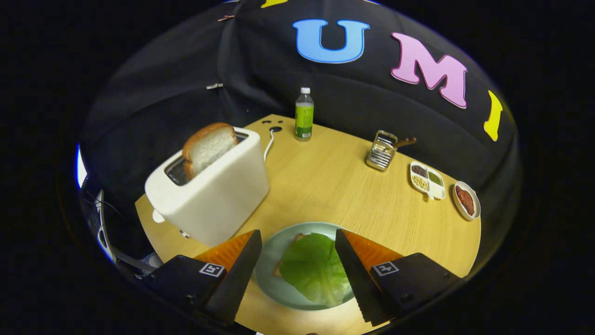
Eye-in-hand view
sensor-to-white toaster at 209,191 distance: 16.3 centimeters
camera depth of the spot at pixel 251,194: 25.9 centimeters
the wooden table at 334,185 range from camera: 37.5 centimeters
farther from viewpoint the spot at pixel 199,123 vs the green-labelled bottle at 304,114: the spot at pixel 199,123
estimated depth of the pale green plate at 270,269: 19.2 centimeters
